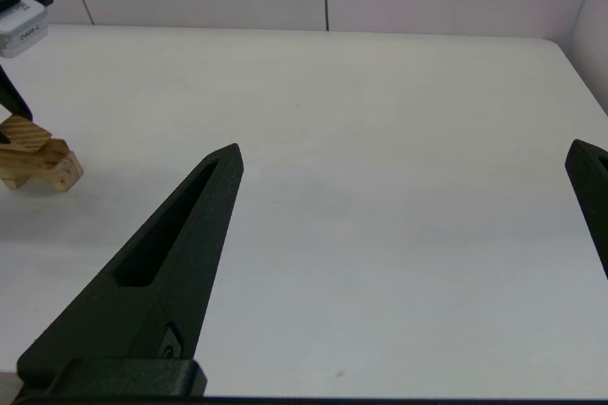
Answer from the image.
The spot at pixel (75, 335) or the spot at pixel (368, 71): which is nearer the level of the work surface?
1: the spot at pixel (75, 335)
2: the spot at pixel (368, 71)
2
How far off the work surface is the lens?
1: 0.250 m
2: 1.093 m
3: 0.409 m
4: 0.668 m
1
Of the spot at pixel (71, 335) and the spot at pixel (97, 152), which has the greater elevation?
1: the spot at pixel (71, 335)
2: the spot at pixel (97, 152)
1
